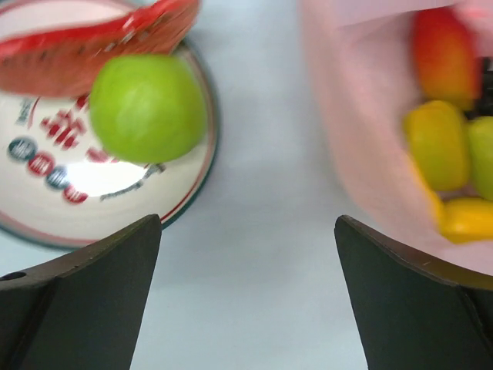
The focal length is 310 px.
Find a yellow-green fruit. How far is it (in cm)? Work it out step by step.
Location: (435, 125)
Edges: (430, 102), (448, 190)
Size in pixels = sqrt((448 - 430)^2 + (190 - 102)^2) = 90 px
Physical size: about 8.8 cm
Distance from the camera = focal length * physical size / size in pixels = 310 * 8.8 / 90 = 30.3 cm
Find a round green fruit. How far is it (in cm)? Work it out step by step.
Location: (148, 113)
Edges: (147, 55), (147, 163)
Size in pixels = 163 - 55 = 108 px
Physical size: about 7.2 cm
Distance from the camera = focal length * physical size / size in pixels = 310 * 7.2 / 108 = 20.7 cm
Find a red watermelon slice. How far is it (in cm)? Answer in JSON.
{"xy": [50, 63], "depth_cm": 19.6}
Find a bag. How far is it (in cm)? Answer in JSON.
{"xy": [355, 38], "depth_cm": 31.0}
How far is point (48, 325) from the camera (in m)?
0.07
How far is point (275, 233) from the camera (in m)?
0.29
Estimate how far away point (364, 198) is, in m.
0.31
